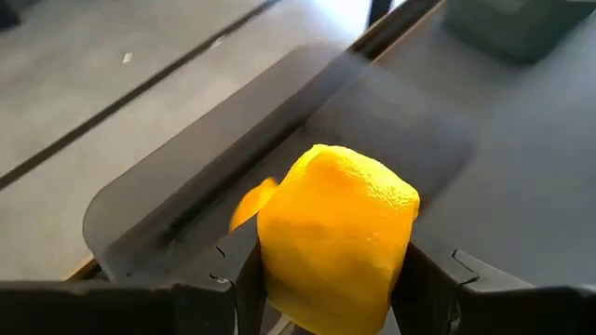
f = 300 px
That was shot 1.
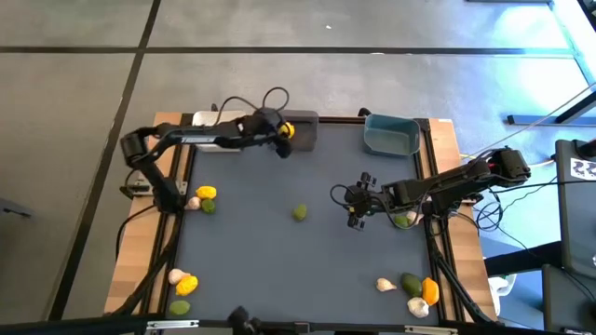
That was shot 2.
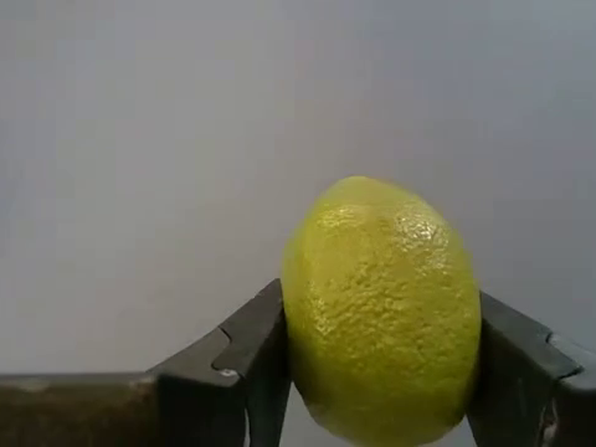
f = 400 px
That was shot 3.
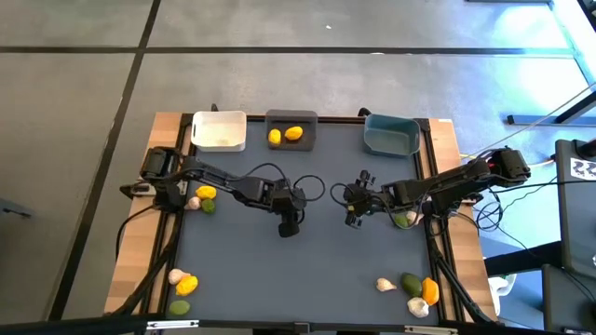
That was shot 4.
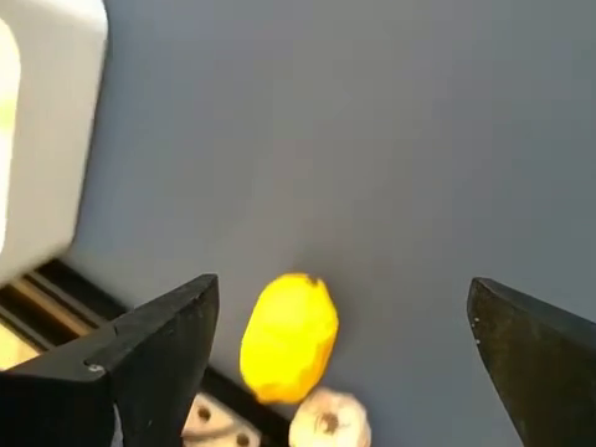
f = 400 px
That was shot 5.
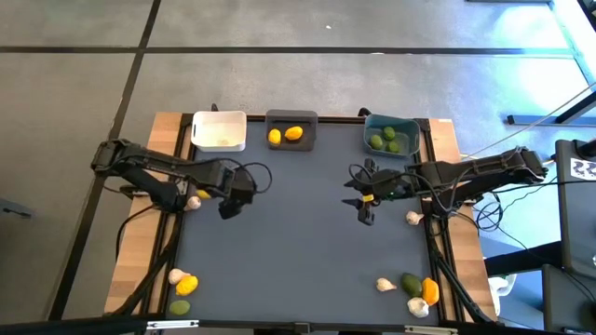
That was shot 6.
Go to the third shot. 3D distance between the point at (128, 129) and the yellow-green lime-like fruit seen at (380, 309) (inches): 6
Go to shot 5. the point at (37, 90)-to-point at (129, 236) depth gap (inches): 2
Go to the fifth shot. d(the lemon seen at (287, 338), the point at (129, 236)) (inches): 5
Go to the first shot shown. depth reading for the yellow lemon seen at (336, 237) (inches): 3
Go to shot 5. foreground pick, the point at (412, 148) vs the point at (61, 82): point at (412, 148)
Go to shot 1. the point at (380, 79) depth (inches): 13
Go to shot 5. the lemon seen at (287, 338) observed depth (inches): 8
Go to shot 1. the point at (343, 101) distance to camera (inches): 12
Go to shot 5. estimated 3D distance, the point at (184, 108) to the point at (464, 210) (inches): 6
